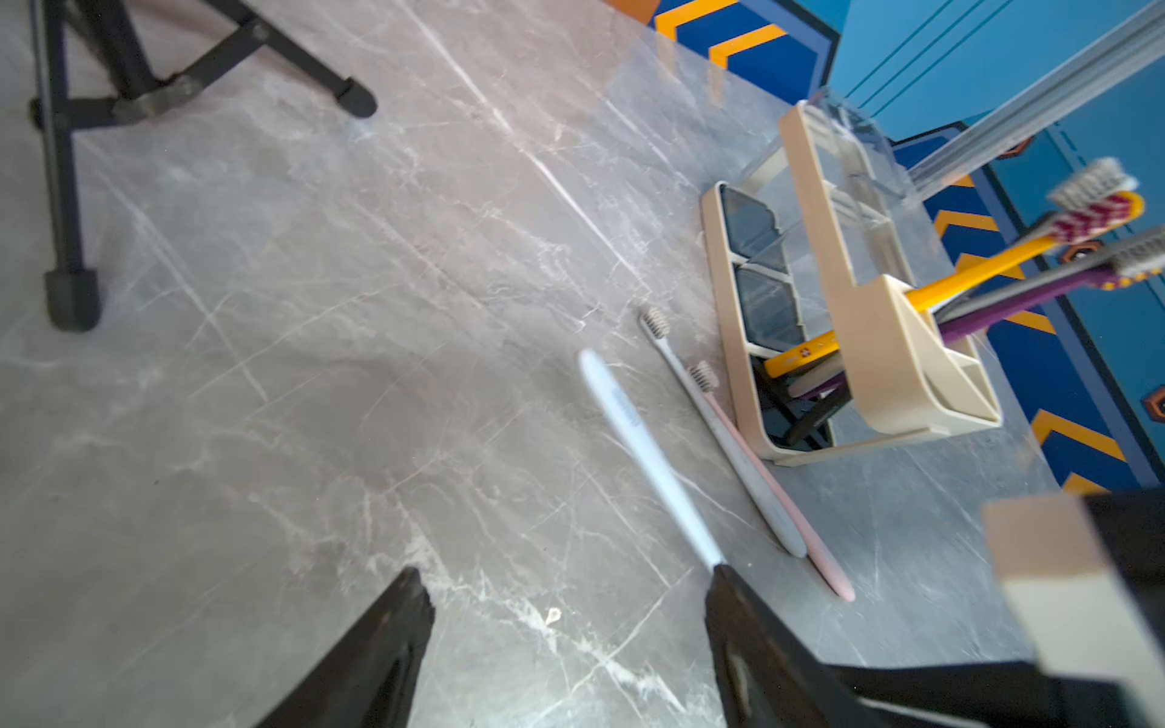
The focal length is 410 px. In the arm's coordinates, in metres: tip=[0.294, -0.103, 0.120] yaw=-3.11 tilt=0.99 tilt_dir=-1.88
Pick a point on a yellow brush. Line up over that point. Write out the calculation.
Yellow brush: at (983, 267)
Spot straight below the gripper: (460, 576)
Error right in the image ≈ 0.217 m
Error up in the image ≈ 0.133 m
Image right, in the arm's axes = (cos(yaw), sin(yaw)) = (cos(-3.11), sin(-3.11)) = (-1.000, -0.032)
Image up, in the arm's axes = (-sin(yaw), cos(yaw)) = (0.032, -1.000)
Move = error right × image right + error up × image up = 0.217 × (-1.000, -0.032) + 0.133 × (0.032, -1.000) = (-0.213, -0.140) m
New position = tip + move = (0.294, -0.103) + (-0.213, -0.140) = (0.081, -0.243) m
Distance to move = √((-0.213)² + (-0.140)²) = 0.255 m
Lined up to begin with (within 0.02 m)? 0.255 ≥ 0.02, so no
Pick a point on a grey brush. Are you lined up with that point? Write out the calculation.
Grey brush: at (725, 435)
Spot straight below the gripper: (460, 576)
Error right in the image ≈ 0.170 m
Error up in the image ≈ 0.079 m
Image right, in the arm's axes = (cos(yaw), sin(yaw)) = (cos(-3.11), sin(-3.11)) = (-1.000, -0.032)
Image up, in the arm's axes = (-sin(yaw), cos(yaw)) = (0.032, -1.000)
Move = error right × image right + error up × image up = 0.170 × (-1.000, -0.032) + 0.079 × (0.032, -1.000) = (-0.167, -0.084) m
New position = tip + move = (0.294, -0.103) + (-0.167, -0.084) = (0.127, -0.187) m
Distance to move = √((-0.167)² + (-0.084)²) = 0.187 m
Lined up (within 0.02 m)? 0.187 ≥ 0.02, so no
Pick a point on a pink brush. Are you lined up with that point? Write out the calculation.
Pink brush: at (775, 485)
Spot straight below the gripper: (460, 576)
Error right in the image ≈ 0.210 m
Error up in the image ≈ 0.050 m
Image right, in the arm's axes = (cos(yaw), sin(yaw)) = (cos(-3.11), sin(-3.11)) = (-1.000, -0.032)
Image up, in the arm's axes = (-sin(yaw), cos(yaw)) = (0.032, -1.000)
Move = error right × image right + error up × image up = 0.210 × (-1.000, -0.032) + 0.050 × (0.032, -1.000) = (-0.208, -0.057) m
New position = tip + move = (0.294, -0.103) + (-0.208, -0.057) = (0.086, -0.160) m
Distance to move = √((-0.208)² + (-0.057)²) = 0.216 m
Lined up (within 0.02 m)? 0.216 ≥ 0.02, so no
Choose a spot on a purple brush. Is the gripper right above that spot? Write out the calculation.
Purple brush: at (1023, 301)
Spot straight below the gripper: (460, 576)
Error right in the image ≈ 0.264 m
Error up in the image ≈ 0.128 m
Image right, in the arm's axes = (cos(yaw), sin(yaw)) = (cos(-3.11), sin(-3.11)) = (-1.000, -0.032)
Image up, in the arm's axes = (-sin(yaw), cos(yaw)) = (0.032, -1.000)
Move = error right × image right + error up × image up = 0.264 × (-1.000, -0.032) + 0.128 × (0.032, -1.000) = (-0.260, -0.136) m
New position = tip + move = (0.294, -0.103) + (-0.260, -0.136) = (0.034, -0.239) m
Distance to move = √((-0.260)² + (-0.136)²) = 0.293 m
Lined up (within 0.02 m)? 0.293 ≥ 0.02, so no
